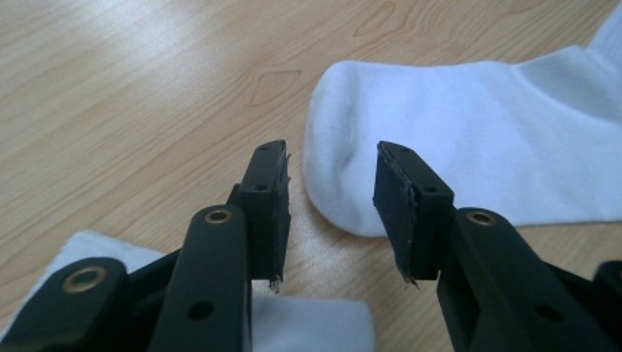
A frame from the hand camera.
The spot at pixel x=2, y=173 — depth? Roughly is fine.
About 14 centimetres
Which one is deeper in the image, the spot at pixel x=536, y=123 or the spot at pixel x=511, y=244?
The spot at pixel x=536, y=123
Find the depth of the white sock at x=470, y=138. Roughly is fine.
About 14 centimetres
Tell me how far into the scene the spot at pixel x=197, y=132 sits, measured from the camera. Roughly is fine.
About 14 centimetres
At what distance from the camera does the spot at pixel x=81, y=150 appear? Roughly is fine.
About 14 centimetres
How far back from the lens is the spot at pixel x=175, y=241? Roughly is fine.
About 12 centimetres
Estimate depth: the spot at pixel x=150, y=317. Roughly is fine.
About 6 centimetres
